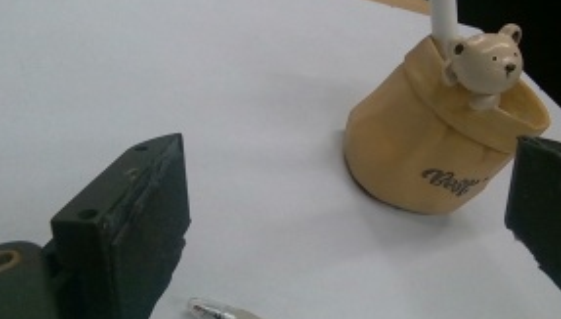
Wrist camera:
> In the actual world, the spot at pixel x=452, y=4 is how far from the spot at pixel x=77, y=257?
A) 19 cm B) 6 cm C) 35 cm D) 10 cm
A)
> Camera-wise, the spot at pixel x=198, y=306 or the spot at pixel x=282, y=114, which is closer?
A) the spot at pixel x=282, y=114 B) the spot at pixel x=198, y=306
B)
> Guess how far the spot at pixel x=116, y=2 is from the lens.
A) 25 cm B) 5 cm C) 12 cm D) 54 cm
A)
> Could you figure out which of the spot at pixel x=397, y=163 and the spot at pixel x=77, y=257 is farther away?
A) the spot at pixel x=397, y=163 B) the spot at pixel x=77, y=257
A)
